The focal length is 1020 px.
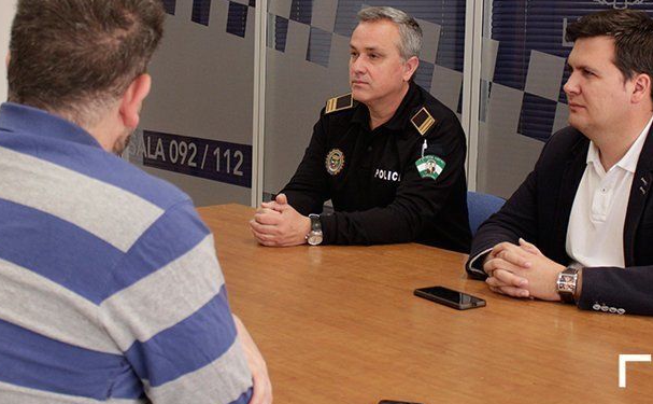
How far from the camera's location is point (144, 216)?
1.23 meters

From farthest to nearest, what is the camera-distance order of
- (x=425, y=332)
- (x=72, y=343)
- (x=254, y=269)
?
1. (x=254, y=269)
2. (x=425, y=332)
3. (x=72, y=343)

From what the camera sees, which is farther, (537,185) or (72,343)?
(537,185)

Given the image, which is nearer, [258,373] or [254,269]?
[258,373]

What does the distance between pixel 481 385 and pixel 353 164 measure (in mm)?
1699

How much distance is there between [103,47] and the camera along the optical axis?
1.33 meters

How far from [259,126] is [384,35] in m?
1.80

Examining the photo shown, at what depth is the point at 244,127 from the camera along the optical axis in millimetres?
5156

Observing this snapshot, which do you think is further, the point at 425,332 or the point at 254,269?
the point at 254,269

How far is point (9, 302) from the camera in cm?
120

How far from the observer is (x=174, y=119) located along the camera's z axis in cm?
549

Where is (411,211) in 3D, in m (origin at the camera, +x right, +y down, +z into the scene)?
(0.25, 0.03, 3.04)

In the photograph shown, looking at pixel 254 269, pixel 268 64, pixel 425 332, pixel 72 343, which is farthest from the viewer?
pixel 268 64

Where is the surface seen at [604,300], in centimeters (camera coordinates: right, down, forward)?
(59, 21, 221)

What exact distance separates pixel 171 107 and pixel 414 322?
3636 millimetres

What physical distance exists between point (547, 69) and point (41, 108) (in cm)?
294

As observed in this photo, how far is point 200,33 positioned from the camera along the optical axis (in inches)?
210

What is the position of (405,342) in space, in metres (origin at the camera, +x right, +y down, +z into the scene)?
(0.15, 0.27, 1.96)

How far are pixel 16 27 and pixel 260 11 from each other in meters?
3.71

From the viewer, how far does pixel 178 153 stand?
552 cm

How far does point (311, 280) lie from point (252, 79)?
2.79m

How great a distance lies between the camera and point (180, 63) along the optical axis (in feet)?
17.8

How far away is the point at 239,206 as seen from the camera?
3511 millimetres
